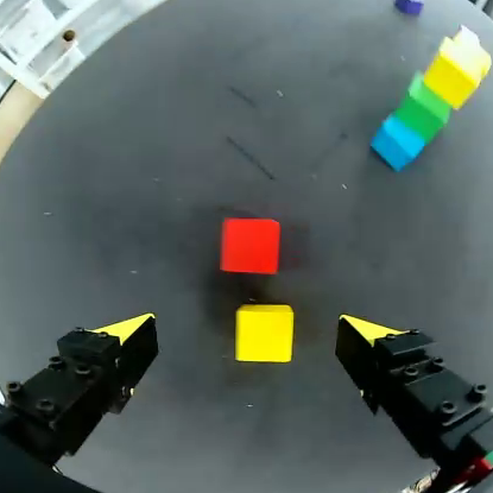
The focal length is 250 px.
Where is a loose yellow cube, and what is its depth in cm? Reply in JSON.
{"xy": [264, 333], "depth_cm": 13.0}
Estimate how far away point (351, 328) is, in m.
0.085
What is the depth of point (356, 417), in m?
0.135
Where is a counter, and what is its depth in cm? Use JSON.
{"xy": [151, 115], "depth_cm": 19.9}
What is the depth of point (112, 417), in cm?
15.5
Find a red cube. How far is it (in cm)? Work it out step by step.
Pixel: (250, 245)
Opposite edges: (221, 244), (278, 247)
Span in pixels = √((278 - 221)² + (247 - 244)²) = 57 px
Actual span ≈ 3.2 cm
Depth = focal length × actual span / span in pixels = 250 × 3.2 / 57 = 14.0 cm
